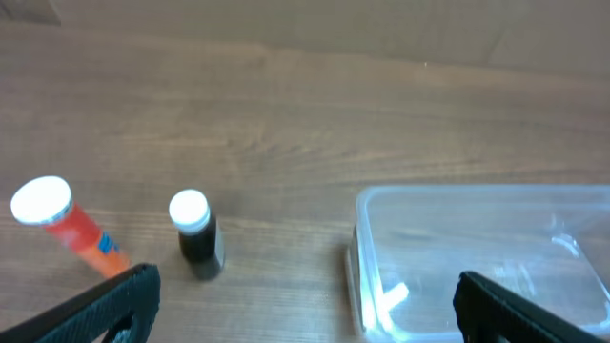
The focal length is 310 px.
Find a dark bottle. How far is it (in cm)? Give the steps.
Position in the image: (200, 236)
Edge pixels: (180, 240), (219, 227)
Size in the image = √((219 - 180)² + (240 - 227)²) = 41 px
Physical size ≈ 3.5 cm
Depth = focal length × physical size / size in the image = 310 × 3.5 / 41 = 26.5 cm
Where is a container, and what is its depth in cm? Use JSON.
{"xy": [502, 232], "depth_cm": 39.1}
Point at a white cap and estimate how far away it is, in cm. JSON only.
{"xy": [41, 201], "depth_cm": 21.2}
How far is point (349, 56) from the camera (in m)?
0.599
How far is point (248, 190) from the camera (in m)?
0.394
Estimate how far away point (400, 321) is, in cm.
31.6
